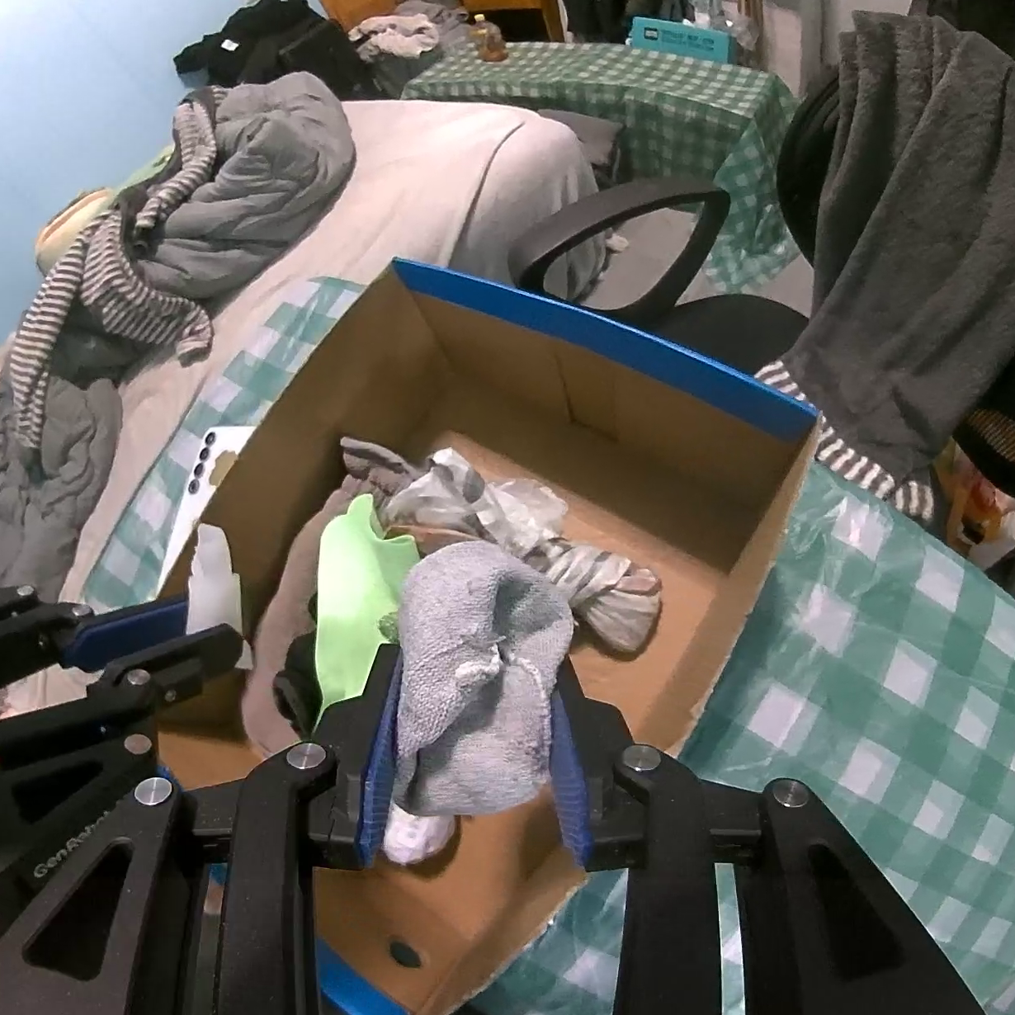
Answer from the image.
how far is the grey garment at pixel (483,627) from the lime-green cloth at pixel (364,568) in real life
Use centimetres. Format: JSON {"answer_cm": 14.0}
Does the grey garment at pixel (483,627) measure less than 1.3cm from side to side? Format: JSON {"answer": false}
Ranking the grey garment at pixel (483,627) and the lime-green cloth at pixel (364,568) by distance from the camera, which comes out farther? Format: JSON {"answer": "lime-green cloth"}
